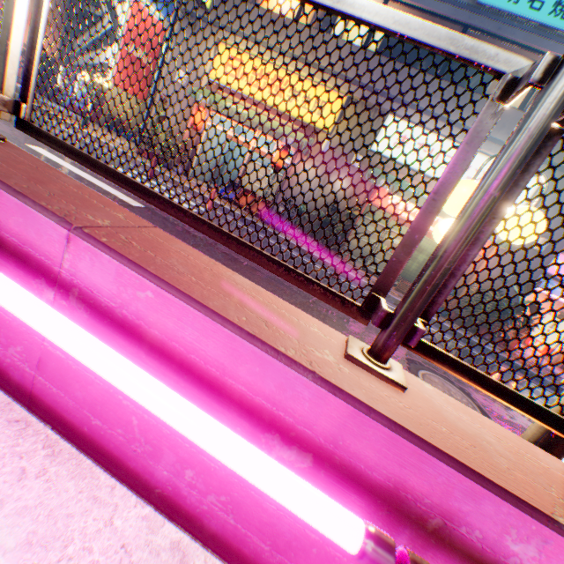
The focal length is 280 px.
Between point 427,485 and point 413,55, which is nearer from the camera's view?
point 427,485

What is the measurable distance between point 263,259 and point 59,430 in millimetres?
1263

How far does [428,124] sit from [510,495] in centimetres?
1146

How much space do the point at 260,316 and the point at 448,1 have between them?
42.6 ft

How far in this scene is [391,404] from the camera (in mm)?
980

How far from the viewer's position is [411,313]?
108 cm

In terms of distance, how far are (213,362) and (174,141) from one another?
13.7m

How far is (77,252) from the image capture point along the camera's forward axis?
1.11 m

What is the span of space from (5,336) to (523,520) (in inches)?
82.9

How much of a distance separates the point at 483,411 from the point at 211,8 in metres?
15.3

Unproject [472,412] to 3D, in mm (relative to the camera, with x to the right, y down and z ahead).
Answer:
(832, 571, 1229)

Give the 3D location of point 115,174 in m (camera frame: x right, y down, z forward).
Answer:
(-0.93, -0.60, 1.58)

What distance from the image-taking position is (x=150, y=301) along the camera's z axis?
1.05 meters

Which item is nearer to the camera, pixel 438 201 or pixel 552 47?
pixel 438 201

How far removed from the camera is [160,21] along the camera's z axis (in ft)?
4.55

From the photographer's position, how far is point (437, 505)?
888 millimetres

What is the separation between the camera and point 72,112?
15.7m

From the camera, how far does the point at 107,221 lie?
129cm

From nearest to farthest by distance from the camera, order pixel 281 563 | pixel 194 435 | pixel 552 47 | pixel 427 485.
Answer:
pixel 194 435 < pixel 427 485 < pixel 281 563 < pixel 552 47

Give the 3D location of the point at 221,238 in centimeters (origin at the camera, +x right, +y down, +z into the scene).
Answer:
(-32, -23, 147)

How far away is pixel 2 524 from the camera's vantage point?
87cm

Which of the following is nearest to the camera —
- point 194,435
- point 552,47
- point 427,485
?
point 194,435
